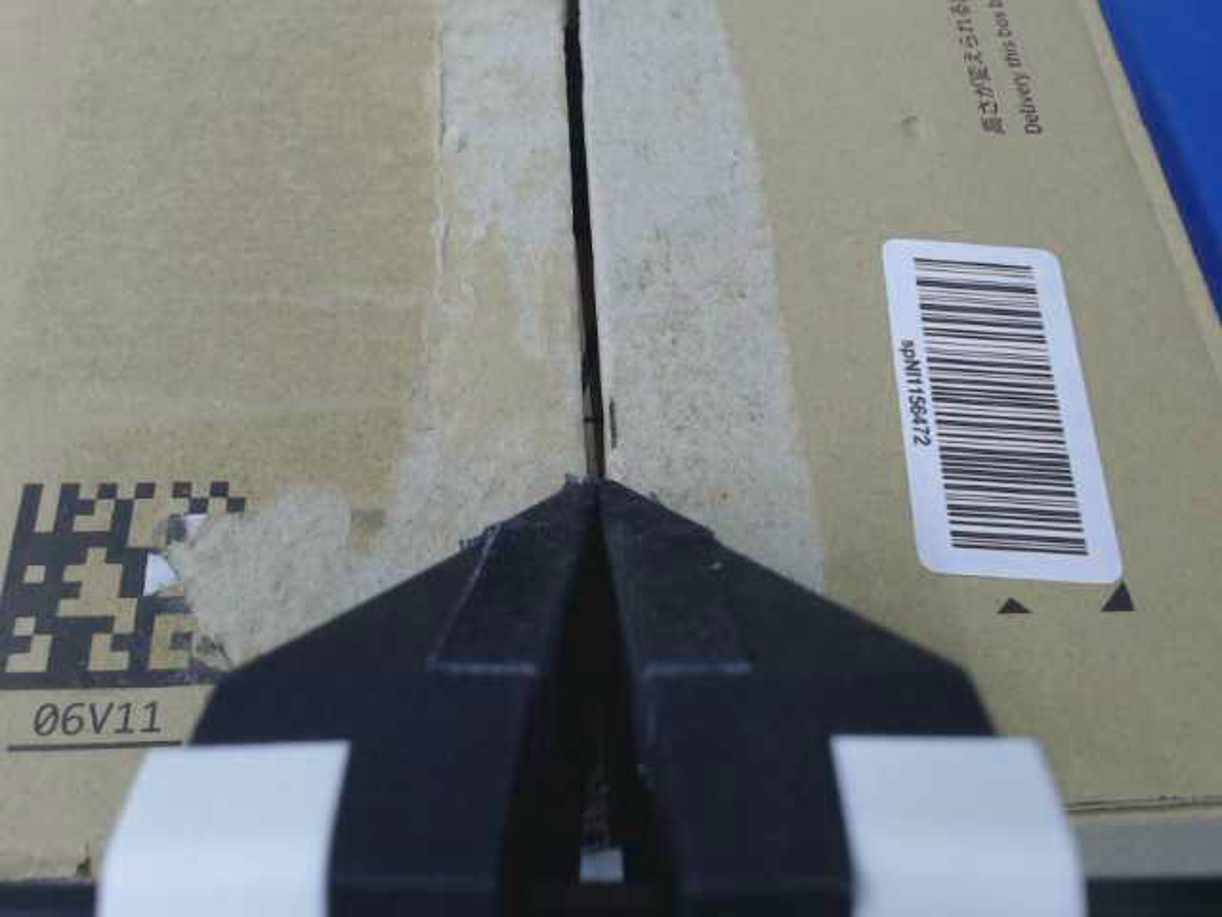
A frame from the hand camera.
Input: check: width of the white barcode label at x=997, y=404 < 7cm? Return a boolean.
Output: True
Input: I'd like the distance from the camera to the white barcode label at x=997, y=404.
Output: Approximately 7.4in
